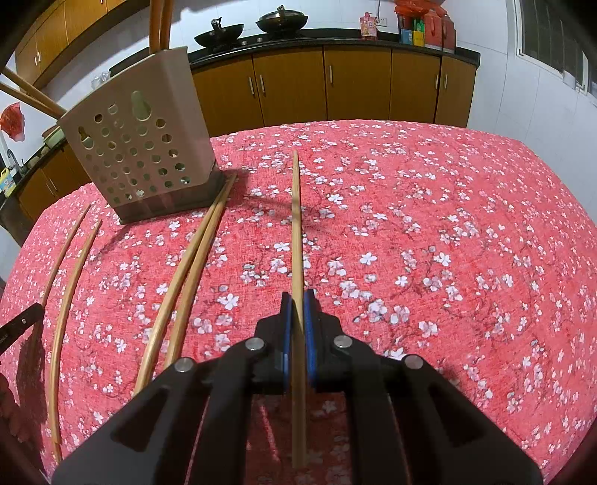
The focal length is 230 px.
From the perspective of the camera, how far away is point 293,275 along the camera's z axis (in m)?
0.141

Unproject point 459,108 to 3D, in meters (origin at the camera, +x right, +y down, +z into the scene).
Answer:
(1.207, -1.005, 1.163)

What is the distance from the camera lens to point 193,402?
0.052 m

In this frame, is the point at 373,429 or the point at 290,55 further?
the point at 290,55

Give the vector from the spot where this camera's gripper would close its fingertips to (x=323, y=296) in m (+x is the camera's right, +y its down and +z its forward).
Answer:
(0.014, -0.005, 0.003)

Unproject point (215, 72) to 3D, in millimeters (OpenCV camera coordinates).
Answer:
(-438, -910, 913)

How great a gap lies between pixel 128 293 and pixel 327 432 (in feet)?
0.555

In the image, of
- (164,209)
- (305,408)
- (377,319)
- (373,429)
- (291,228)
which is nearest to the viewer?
(373,429)

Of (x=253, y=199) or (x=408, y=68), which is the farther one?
(x=408, y=68)

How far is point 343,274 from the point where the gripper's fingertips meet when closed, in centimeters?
3.4

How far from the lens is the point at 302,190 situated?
19.9 centimetres

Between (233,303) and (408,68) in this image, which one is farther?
(408,68)

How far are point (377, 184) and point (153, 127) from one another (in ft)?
0.650

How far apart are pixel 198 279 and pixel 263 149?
0.182m

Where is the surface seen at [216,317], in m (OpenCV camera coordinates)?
(-0.049, 0.045, 0.129)

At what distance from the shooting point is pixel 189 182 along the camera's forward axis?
182 mm

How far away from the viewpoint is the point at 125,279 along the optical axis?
152 mm

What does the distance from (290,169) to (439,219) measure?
14.9 centimetres

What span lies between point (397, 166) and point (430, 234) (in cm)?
9.6

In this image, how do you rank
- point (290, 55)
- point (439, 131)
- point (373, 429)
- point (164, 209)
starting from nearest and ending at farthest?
1. point (373, 429)
2. point (164, 209)
3. point (439, 131)
4. point (290, 55)

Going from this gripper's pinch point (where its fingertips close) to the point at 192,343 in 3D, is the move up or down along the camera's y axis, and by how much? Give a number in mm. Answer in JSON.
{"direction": "down", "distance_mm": 24}

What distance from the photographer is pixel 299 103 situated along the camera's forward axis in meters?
1.142

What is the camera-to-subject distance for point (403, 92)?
3.623 feet

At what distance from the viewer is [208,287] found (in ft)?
0.470

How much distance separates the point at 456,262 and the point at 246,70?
1.292 m

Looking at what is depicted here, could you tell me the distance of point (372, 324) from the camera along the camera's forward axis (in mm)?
117

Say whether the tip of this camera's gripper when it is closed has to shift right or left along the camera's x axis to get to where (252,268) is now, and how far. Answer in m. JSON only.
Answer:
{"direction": "left", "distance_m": 0.031}
